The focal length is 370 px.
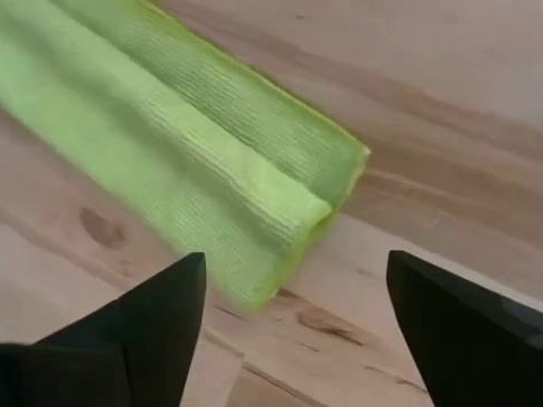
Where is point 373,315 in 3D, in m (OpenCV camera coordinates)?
(0.043, 0.047, 0.154)

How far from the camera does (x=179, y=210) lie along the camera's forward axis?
17.4 centimetres

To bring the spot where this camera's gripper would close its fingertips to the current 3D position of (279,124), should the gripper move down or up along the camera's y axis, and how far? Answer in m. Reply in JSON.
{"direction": "up", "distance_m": 0.051}

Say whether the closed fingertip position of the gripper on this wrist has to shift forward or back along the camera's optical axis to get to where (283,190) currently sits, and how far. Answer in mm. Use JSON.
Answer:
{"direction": "forward", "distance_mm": 41}

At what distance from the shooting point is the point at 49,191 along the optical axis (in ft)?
0.68

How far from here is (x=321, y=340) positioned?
0.16m

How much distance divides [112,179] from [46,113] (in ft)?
0.17

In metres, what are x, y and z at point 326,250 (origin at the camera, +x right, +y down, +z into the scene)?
(0.023, 0.020, 0.155)

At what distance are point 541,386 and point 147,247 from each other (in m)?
0.17

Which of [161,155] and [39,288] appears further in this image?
[39,288]

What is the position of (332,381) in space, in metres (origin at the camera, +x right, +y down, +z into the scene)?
(0.028, 0.081, 0.167)

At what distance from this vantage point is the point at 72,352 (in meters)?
0.04

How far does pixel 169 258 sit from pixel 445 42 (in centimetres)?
15.1

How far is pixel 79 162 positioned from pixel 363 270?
0.15 m

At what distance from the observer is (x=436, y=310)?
0.264ft

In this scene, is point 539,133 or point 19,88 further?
point 19,88

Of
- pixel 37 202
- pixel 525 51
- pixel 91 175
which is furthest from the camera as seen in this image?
pixel 37 202

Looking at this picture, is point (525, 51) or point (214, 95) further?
point (214, 95)

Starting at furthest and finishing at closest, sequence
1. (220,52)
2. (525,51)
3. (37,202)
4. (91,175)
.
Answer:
1. (37,202)
2. (91,175)
3. (220,52)
4. (525,51)

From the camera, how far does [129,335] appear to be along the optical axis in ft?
0.20

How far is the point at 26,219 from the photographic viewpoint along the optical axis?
0.22m

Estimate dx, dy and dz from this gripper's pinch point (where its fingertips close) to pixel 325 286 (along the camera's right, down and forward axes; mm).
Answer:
(15, 17, 49)

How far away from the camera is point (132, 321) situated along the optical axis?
6.4 cm

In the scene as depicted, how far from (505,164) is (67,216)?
0.21 metres

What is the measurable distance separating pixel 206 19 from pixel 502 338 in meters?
0.15

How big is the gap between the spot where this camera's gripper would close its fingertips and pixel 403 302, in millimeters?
30

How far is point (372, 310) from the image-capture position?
153 millimetres
